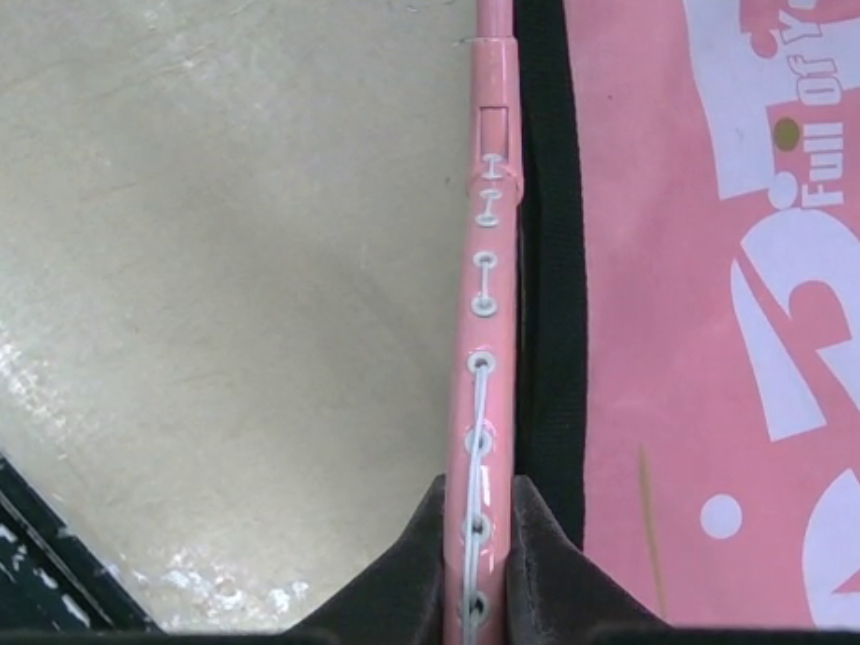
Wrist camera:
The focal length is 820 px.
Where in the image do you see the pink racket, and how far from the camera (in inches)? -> (485, 283), 5 inches
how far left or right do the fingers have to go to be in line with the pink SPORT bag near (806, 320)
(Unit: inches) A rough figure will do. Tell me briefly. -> Probably 5 inches to the right.
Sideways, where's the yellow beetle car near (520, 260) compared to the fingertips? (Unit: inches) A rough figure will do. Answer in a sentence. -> I don't see the yellow beetle car anywhere in the frame.
